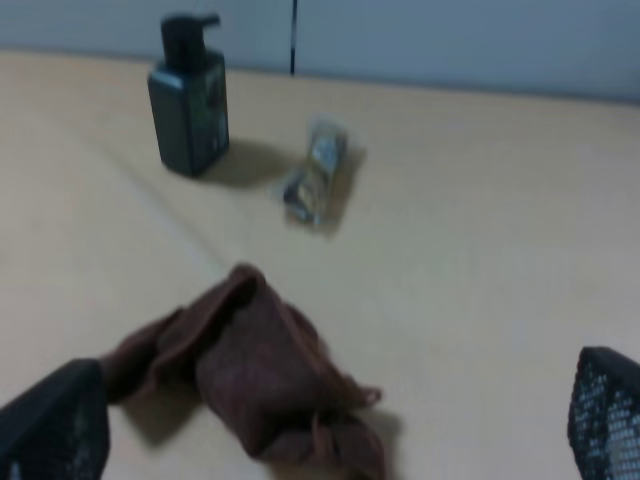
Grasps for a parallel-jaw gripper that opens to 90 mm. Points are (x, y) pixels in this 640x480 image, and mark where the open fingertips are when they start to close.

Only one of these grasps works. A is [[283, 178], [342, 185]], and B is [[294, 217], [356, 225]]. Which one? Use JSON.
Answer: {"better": "A", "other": "finger_hits_object"}

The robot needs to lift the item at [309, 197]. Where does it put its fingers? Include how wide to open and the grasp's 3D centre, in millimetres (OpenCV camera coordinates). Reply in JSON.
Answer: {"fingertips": [[289, 170], [348, 191]], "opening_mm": 58, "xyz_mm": [-4, -54, 547]}

